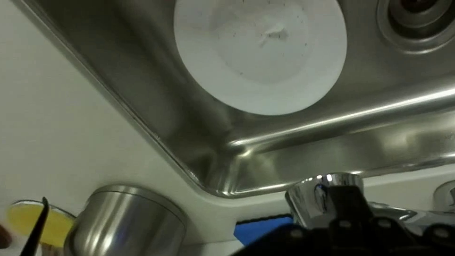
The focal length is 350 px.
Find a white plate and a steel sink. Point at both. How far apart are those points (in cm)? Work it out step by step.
White plate: pixel (263, 47), depth ≈ 47.9 cm
Steel sink: pixel (138, 117), depth ≈ 45.5 cm
Offset across the image ≈ 19.1 cm
Depth offset = 47.9 − 45.5 = 2.4 cm
Straight-line distance = √(offset across the image² + depth offset²) = √(19.1² + 2.4²) = 19.3 cm
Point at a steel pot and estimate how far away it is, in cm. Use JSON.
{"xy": [122, 232], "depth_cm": 51.0}
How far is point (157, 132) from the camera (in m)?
0.481
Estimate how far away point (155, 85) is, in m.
0.483
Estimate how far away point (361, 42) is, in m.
0.463
